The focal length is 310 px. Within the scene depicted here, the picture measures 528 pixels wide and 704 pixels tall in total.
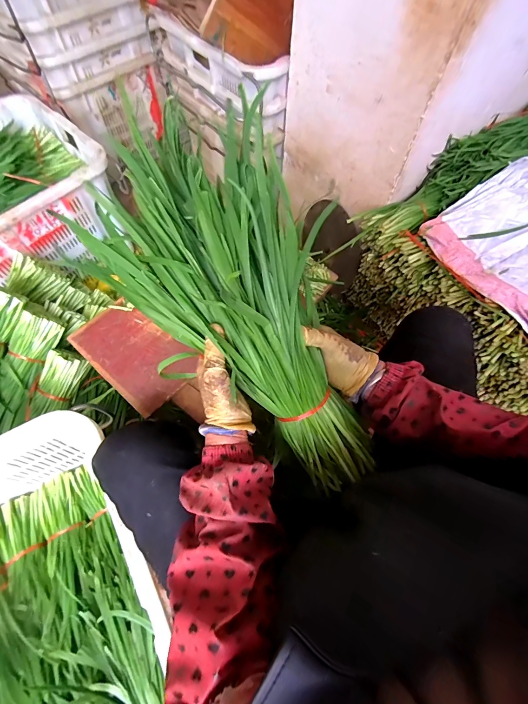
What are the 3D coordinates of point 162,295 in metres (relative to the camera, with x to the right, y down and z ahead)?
(-0.114, -0.063, 0.353)

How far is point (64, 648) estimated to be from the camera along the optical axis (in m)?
0.480

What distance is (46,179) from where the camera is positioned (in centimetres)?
84.7

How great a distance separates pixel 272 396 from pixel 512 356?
520 millimetres

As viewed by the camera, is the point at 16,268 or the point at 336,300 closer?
the point at 16,268

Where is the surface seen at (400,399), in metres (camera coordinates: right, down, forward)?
(0.158, 0.055, 0.362)

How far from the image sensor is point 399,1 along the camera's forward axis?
505 mm

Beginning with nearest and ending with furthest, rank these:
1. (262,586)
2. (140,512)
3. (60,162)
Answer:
(262,586), (140,512), (60,162)

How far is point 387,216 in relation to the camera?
0.701 metres

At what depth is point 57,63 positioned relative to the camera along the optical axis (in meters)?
0.838

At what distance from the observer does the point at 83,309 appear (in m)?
0.845

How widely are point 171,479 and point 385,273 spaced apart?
2.064ft

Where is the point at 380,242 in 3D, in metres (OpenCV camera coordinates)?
(0.265, -0.249, 0.714)

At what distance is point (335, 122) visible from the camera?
2.356 ft

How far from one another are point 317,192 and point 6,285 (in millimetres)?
842

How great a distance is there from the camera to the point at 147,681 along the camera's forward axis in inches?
18.34

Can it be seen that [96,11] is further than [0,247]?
Yes

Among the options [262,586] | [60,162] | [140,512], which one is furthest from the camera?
[60,162]

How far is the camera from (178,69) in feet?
2.779

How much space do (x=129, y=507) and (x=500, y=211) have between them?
33.12 inches

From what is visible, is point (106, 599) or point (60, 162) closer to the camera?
point (106, 599)

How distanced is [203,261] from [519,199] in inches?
27.19

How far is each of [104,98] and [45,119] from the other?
0.708 feet
